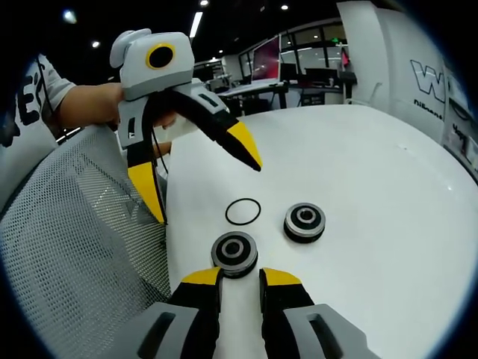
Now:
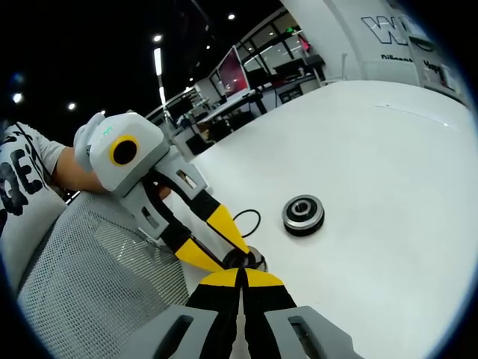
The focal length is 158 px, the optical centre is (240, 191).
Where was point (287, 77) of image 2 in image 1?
[315, 82]
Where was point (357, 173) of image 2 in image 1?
[361, 200]
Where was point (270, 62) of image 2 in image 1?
[304, 62]
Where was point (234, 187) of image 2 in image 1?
[239, 171]
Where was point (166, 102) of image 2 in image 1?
hidden
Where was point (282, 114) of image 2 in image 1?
[303, 115]
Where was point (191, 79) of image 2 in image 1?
[221, 51]
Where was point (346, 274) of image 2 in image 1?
[329, 290]
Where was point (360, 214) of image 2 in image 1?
[354, 239]
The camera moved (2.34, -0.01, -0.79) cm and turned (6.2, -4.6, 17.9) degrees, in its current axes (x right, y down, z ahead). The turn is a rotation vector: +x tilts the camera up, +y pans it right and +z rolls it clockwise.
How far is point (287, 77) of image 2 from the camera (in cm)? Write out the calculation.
Match in image 1: (315, 82)
Lens distortion: too large to triangulate
Estimated depth: about 195.2 cm
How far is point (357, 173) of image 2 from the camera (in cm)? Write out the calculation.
Match in image 1: (361, 200)
Lens distortion: too large to triangulate
Estimated depth: about 16.1 cm
